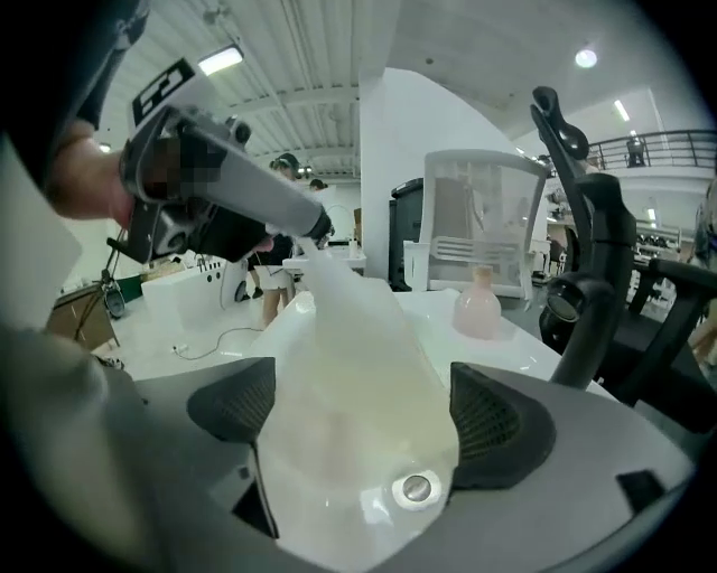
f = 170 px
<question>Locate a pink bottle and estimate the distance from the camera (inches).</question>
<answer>(478, 304), 9.1 inches</answer>
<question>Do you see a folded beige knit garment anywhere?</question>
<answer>no</answer>
